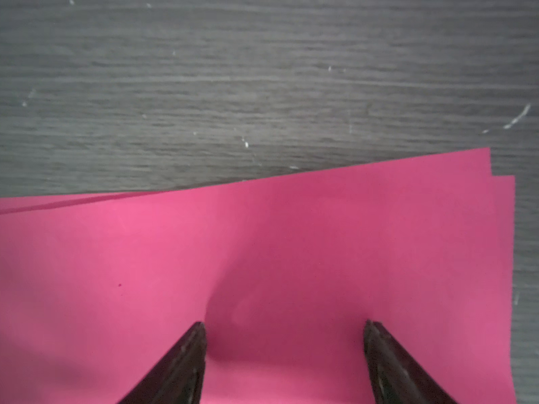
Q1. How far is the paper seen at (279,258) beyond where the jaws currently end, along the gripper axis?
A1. approximately 0.011 metres

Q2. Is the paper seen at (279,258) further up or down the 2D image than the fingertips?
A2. up

